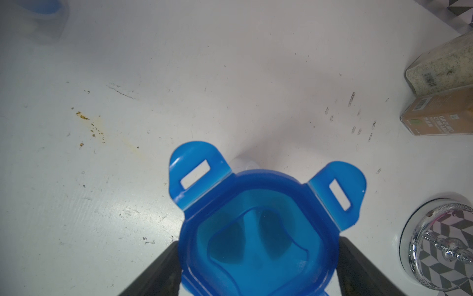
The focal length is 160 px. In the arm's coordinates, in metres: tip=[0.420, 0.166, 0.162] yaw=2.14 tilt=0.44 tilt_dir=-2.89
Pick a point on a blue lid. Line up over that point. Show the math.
Blue lid: at (256, 230)
Spot straight below the gripper: (250, 249)
Gap right in the image ≈ 0.002 m
Gap up in the image ≈ 0.013 m
Image right, in the arm's axes = (cos(yaw), sin(yaw)) = (cos(2.14), sin(2.14)) = (-0.539, 0.842)
Image up, in the arm's axes = (-sin(yaw), cos(yaw)) = (-0.842, -0.539)
Move = gap right · image right + gap up · image up = 0.002 · (-0.539, 0.842) + 0.013 · (-0.842, -0.539) = (-0.012, -0.005) m
New position = tip + move = (0.420, 0.166) + (-0.012, -0.005) = (0.408, 0.161) m
Distance to move = √((-0.012)² + (-0.005)²) = 0.013 m
Already lined up (within 0.02 m)? 0.013 < 0.02, so yes
